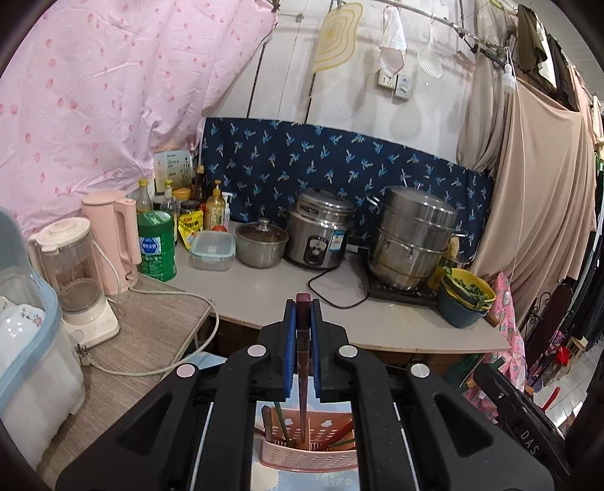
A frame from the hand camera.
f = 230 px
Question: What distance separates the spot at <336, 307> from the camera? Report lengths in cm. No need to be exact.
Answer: about 67 cm

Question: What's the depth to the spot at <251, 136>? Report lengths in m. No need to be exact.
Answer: about 0.93 m

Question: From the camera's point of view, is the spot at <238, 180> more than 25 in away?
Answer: yes

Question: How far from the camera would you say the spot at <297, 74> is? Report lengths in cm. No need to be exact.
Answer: about 89 cm

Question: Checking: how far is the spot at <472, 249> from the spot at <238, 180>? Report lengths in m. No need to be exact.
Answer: about 1.17 m

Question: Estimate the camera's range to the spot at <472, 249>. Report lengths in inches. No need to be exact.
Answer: about 35 in

